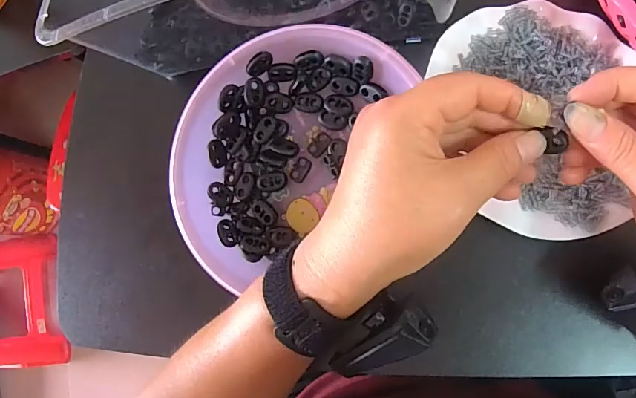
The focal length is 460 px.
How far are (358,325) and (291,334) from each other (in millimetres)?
39

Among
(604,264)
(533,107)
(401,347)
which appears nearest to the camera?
(533,107)

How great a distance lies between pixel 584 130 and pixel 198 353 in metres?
0.247

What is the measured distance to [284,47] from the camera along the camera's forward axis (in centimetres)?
30.2

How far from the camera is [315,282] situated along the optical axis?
217mm

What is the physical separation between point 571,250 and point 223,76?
0.886ft

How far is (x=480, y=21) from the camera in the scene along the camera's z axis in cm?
30.5

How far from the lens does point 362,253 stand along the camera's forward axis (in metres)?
0.203

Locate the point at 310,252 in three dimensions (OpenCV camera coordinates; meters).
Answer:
(-0.004, 0.026, 0.222)

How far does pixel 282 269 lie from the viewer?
23.2 cm

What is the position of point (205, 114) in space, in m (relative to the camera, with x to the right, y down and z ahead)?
(-0.082, -0.062, 0.318)

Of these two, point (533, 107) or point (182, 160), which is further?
point (182, 160)

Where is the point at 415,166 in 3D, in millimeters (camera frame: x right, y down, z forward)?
(41, -14, 193)

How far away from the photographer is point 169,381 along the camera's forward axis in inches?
10.65

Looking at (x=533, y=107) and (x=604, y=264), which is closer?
(x=533, y=107)

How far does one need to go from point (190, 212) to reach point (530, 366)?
276 mm

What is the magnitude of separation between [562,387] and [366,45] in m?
0.344

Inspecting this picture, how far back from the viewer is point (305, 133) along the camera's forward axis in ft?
1.066

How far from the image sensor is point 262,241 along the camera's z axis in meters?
0.324

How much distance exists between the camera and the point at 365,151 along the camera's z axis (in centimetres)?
20.4

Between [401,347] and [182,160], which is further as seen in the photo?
[182,160]

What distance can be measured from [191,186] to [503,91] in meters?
0.219

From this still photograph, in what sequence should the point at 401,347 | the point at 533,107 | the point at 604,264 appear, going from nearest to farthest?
the point at 533,107
the point at 401,347
the point at 604,264
